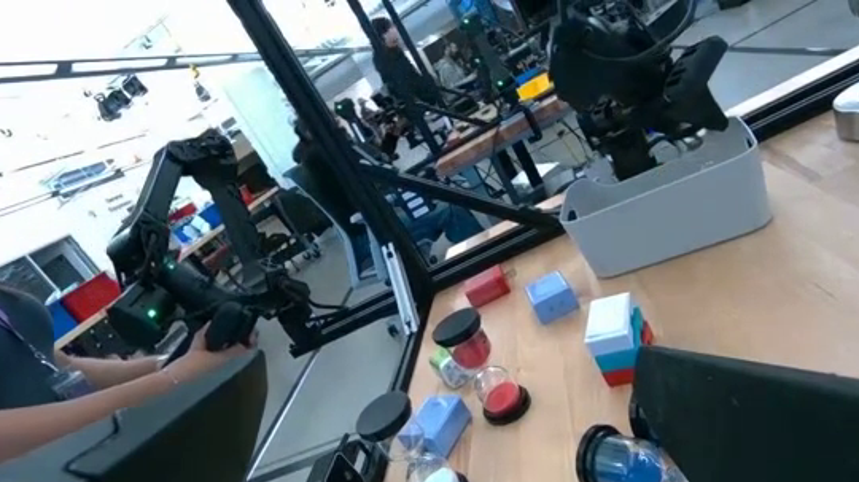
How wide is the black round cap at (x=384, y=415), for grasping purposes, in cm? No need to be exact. About 4 cm across.
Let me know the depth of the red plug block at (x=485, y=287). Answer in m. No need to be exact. It's 0.70 m away.
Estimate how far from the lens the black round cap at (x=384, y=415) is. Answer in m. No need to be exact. About 0.38 m from the camera.
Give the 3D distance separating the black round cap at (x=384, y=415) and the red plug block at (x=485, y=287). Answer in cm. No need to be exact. About 35 cm, straight-line.
